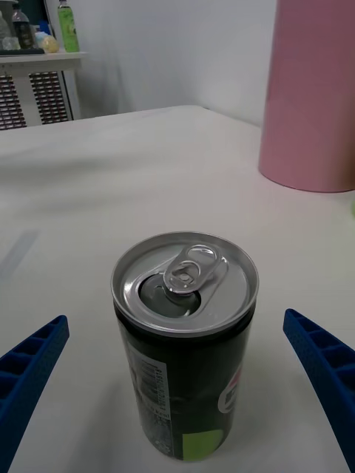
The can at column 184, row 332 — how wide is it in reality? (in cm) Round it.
5 cm

